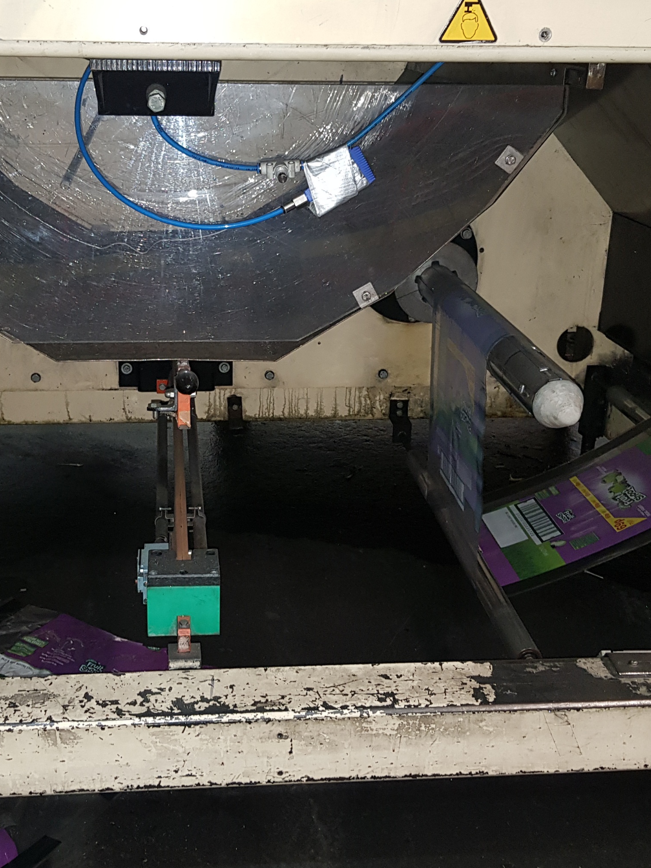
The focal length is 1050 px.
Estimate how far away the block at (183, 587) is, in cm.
133.7
